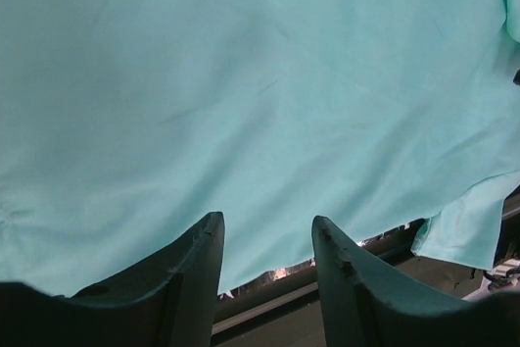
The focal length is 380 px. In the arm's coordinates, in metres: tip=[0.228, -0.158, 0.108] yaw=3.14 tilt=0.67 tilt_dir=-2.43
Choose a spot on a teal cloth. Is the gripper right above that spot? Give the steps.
Teal cloth: pixel (155, 80)
Spot straight below the gripper: (184, 142)
Error right in the image ~ -0.012 m
Error up in the image ~ 0.038 m
Image right, in the arm's axes = (cos(yaw), sin(yaw)) = (cos(3.14), sin(3.14)) = (-1.000, 0.002)
Image up, in the arm's axes = (-sin(yaw), cos(yaw)) = (-0.002, -1.000)
Move = error right * image right + error up * image up = -0.012 * (-1.000, 0.002) + 0.038 * (-0.002, -1.000) = (0.012, -0.038) m
Target = tip + move = (0.228, -0.158) + (0.012, -0.038) = (0.240, -0.196) m
Distance to move = sqrt(0.012**2 + (-0.038)**2) = 0.040 m
Lined up (within 0.02 m)? 0.040 >= 0.02, so no
